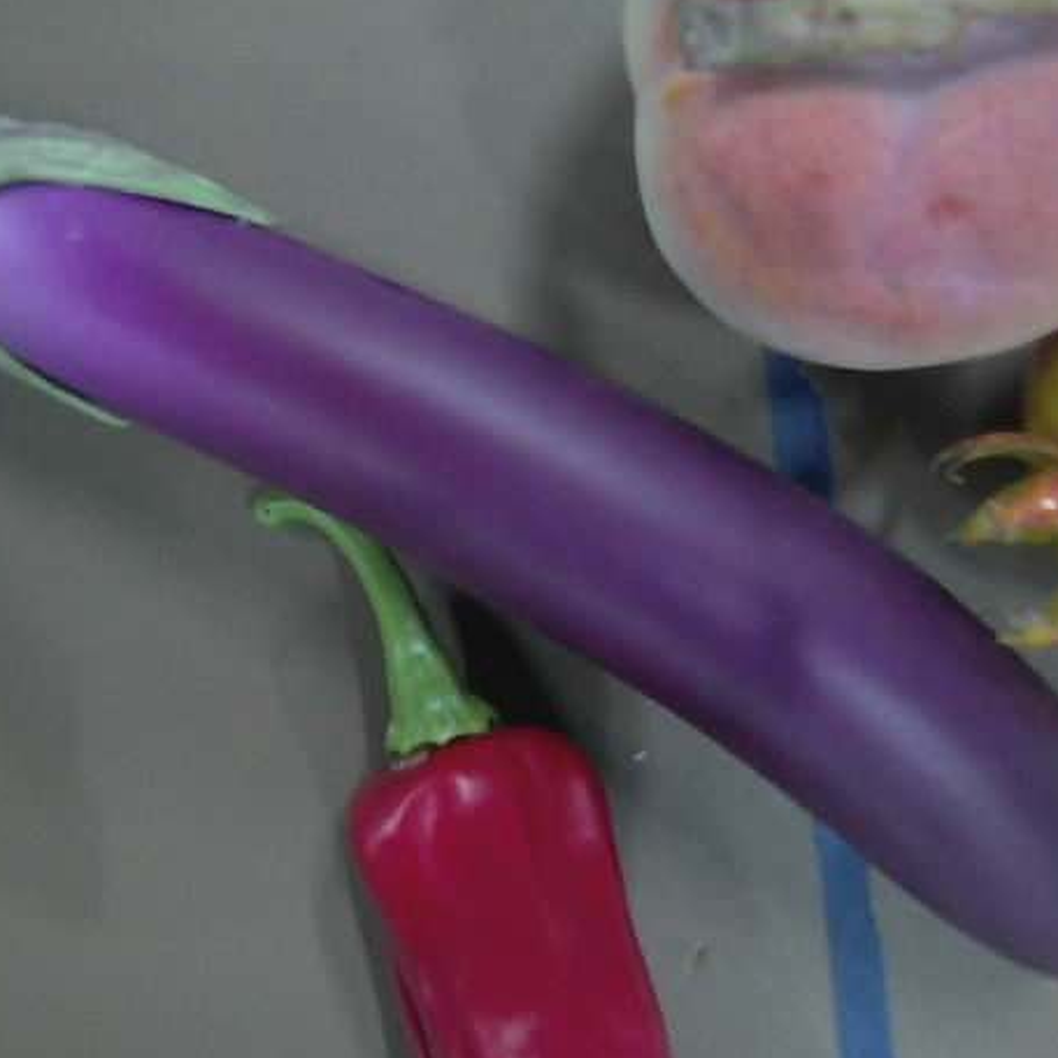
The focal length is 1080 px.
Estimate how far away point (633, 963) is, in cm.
17.3
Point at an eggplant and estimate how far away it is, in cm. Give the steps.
Pixel: (108, 275)
Opposite edges: (424, 561), (546, 352)
Span in the image = sqrt((546 - 424)**2 + (561 - 352)**2) = 242 px
Real span ~ 3.5 cm
Distance = focal length * real span / span in the image = 1080 * 3.5 / 242 = 15.6 cm
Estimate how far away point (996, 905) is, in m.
0.161
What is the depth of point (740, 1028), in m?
0.200
